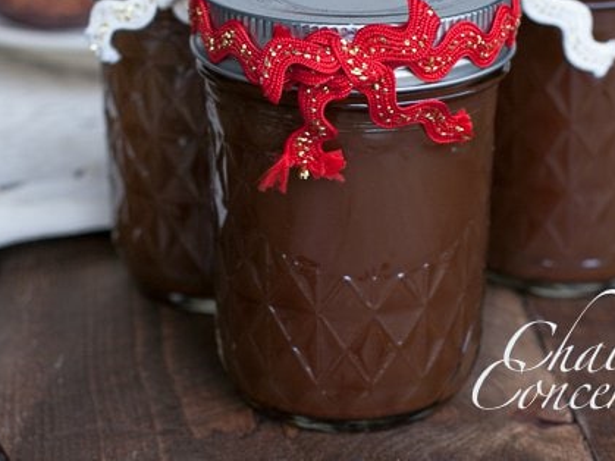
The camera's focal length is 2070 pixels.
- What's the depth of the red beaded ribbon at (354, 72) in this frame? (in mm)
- 446 mm
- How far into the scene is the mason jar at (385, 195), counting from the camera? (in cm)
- 46.7 cm
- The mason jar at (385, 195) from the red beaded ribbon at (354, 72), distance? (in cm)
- 3.5 cm
